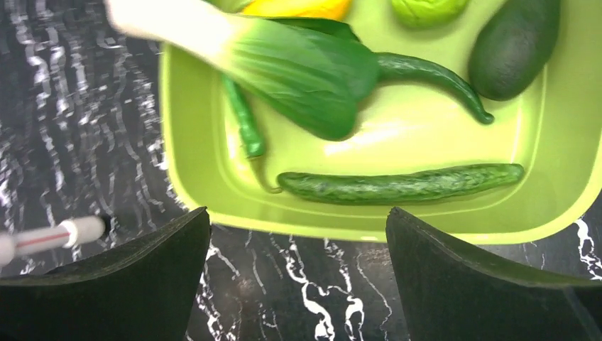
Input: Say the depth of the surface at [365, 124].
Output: About 31.9 centimeters
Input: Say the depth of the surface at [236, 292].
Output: About 37.3 centimeters
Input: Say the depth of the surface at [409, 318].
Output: About 11.8 centimeters
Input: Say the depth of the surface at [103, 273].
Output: About 7.1 centimeters
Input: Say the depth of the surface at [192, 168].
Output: About 31.5 centimeters
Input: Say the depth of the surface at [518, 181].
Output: About 26.9 centimeters
